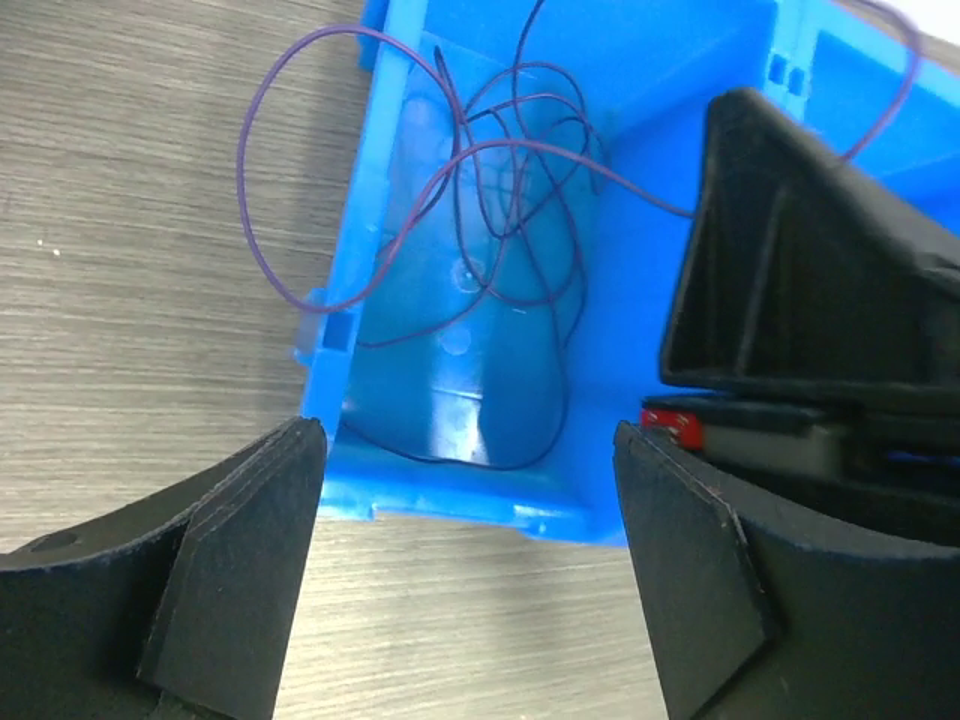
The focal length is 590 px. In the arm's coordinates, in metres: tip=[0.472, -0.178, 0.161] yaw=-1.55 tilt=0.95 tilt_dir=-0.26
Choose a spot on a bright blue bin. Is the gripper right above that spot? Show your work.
Bright blue bin: at (468, 390)
Going straight down, the gripper lands at: (364, 408)
Offset right in the picture ≈ 0.052 m
Offset up in the picture ≈ 0.008 m
Picture right, in the arm's axes = (cos(yaw), sin(yaw)) = (cos(-1.55), sin(-1.55)) = (0.021, -1.000)
Picture up, in the arm's axes = (-sin(yaw), cos(yaw)) = (1.000, 0.021)
Move = offset right × picture right + offset up × picture up = 0.052 × (0.021, -1.000) + 0.008 × (1.000, 0.021) = (0.009, -0.052) m
Target = tip + move = (0.472, -0.178) + (0.009, -0.052) = (0.481, -0.230) m
Length of the move = √(0.009² + (-0.052)²) = 0.053 m
Lined up (within 0.02 m)? 0.053 ≥ 0.02, so no
